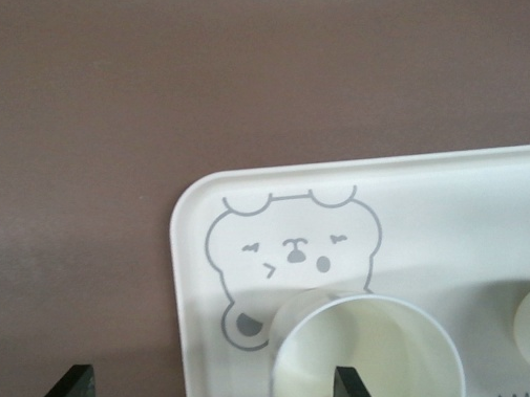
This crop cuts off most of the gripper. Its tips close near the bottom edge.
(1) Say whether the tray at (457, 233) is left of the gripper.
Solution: no
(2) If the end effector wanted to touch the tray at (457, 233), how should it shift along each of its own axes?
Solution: right: 0.140 m, up: 0.056 m and forward: 0.083 m
